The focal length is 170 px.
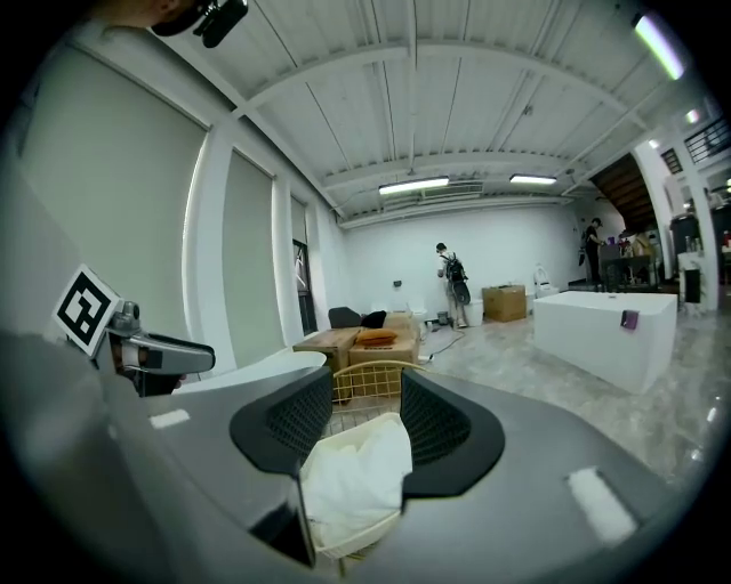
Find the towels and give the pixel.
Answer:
[350,479]

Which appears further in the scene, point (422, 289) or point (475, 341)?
point (422, 289)

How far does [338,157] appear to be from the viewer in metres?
2.086

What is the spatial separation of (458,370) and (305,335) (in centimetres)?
193.9

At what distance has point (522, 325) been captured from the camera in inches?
87.11

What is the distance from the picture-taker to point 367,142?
1.859 m

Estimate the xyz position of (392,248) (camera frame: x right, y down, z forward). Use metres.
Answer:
(0.562, -0.839, 3.747)

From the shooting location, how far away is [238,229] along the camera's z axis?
1288 mm

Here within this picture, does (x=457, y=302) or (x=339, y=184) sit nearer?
(x=339, y=184)

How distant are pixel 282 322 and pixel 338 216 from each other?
275.0cm

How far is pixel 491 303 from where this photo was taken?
2961mm

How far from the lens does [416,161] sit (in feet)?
7.163

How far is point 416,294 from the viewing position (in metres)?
3.590

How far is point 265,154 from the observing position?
1425 mm

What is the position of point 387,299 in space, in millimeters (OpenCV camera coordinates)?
(457, 299, 3755)

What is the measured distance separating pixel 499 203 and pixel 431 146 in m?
2.237

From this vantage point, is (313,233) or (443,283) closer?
(313,233)

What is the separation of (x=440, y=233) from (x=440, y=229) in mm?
79
